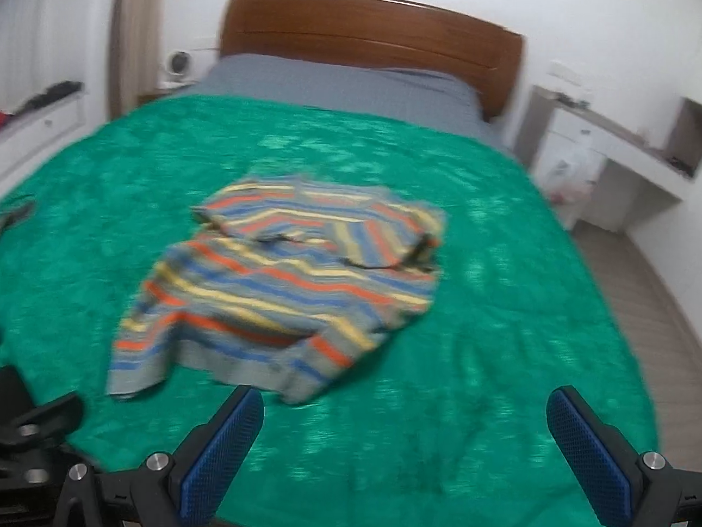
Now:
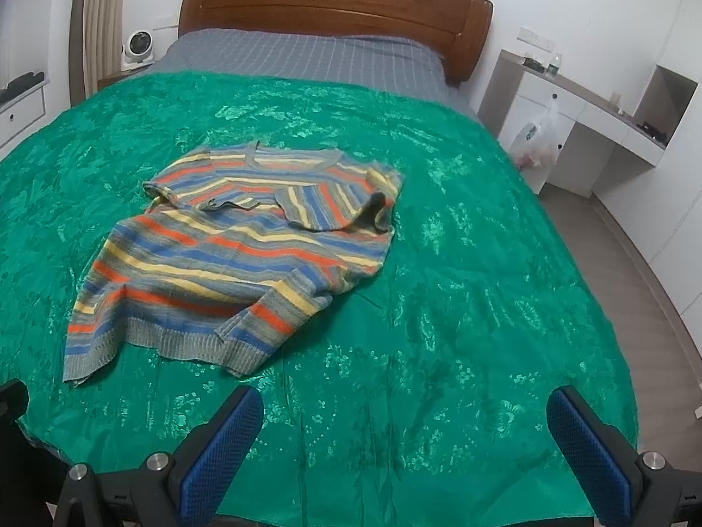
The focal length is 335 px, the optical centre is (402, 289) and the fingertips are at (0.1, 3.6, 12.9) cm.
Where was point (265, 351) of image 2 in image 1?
[322, 381]
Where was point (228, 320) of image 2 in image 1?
[286, 351]
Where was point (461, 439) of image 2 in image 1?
[500, 468]
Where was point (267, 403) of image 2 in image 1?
[320, 429]
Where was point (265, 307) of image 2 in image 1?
[325, 341]
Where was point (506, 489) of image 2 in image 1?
[538, 514]
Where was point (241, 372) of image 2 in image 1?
[296, 400]
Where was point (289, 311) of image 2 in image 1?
[348, 345]
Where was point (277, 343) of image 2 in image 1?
[334, 374]
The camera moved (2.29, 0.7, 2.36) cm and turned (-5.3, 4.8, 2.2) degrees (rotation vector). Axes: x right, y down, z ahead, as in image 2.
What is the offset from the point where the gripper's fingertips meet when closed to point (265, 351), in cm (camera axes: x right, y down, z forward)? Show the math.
Same point in image 1: (322, 381)
Lens distortion: too large to triangulate
Depth by eye ≈ 27.0 cm
Right of the camera ≈ -11.9 cm
Down from the camera ≈ 5.4 cm
Offset = (right, down, depth) - fingertips = (-11.9, 5.4, 27.0) - (0.1, 3.6, 12.9) = (-12.0, 1.8, 14.1) cm
Between the fingers? no
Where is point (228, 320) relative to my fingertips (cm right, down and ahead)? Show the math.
Same point in image 1: (286, 351)
Lens distortion: too large to triangulate
Depth by eye ≈ 27.5 cm
Right of the camera ≈ -15.9 cm
Down from the camera ≈ 2.9 cm
Offset = (right, down, depth) - fingertips = (-15.9, 2.9, 27.5) - (0.1, 3.6, 12.9) = (-16.0, -0.7, 14.6) cm
Between the fingers? no
